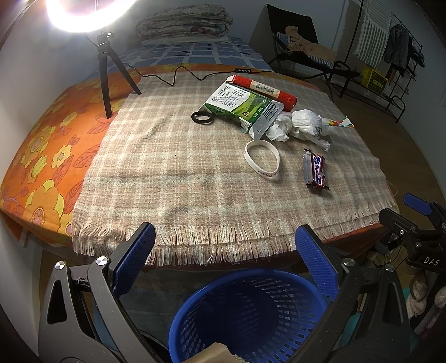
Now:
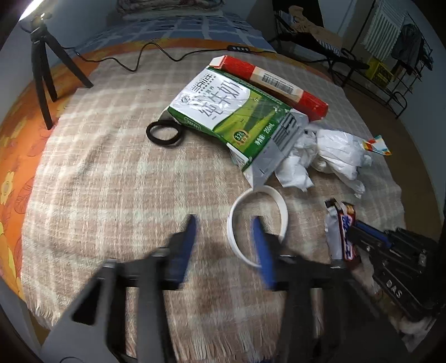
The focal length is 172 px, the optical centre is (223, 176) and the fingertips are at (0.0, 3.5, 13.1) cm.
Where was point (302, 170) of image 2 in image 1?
[281, 131]
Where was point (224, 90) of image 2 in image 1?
[235, 94]
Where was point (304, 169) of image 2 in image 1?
[283, 131]
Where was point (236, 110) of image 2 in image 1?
[242, 102]
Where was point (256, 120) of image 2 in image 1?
[253, 107]
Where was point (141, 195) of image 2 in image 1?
[191, 144]
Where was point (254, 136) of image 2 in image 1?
[253, 113]
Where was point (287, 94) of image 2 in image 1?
[271, 93]
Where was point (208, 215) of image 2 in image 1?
[229, 153]
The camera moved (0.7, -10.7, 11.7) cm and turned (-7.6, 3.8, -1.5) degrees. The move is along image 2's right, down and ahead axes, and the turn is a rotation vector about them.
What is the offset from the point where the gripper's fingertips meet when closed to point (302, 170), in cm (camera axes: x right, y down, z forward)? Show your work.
Match in image 1: (281, 131)
Lens distortion: small
With the camera's turn undone = (281, 131) rotated by (7.6, -3.8, 1.5) degrees = (272, 108)
Disparity in y = 108 − 170 = -62 px
Pixels from centre = 108 − 176 = -68 px
Depth = (focal length × move down − pixels from centre × move ahead) / disparity = (172 × (-10.7) − (-68) × 11.7) / (-62) = (-1840.4 − (-795.6)) / (-62) = -1044.8 / (-62) = 16.9 cm
Right of the camera ≈ 8.3 cm
Down from the camera ≈ -0.7 cm
Offset = (right, down, depth) − fingertips = (8.3, -0.7, 16.9) − (0.0, 3.5, 13.1) = (8.3, -4.2, 3.8) cm
Between the fingers? no
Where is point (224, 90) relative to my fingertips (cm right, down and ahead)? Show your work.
Match in image 1: (235, 94)
Lens distortion: too large to triangulate
Estimated depth ≈ 16.3 cm
Right of the camera ≈ 0.1 cm
Down from the camera ≈ -8.9 cm
Offset = (right, down, depth) − fingertips = (0.1, -8.9, 16.3) − (0.0, 3.5, 13.1) = (0.1, -12.4, 3.2) cm
Between the fingers? no
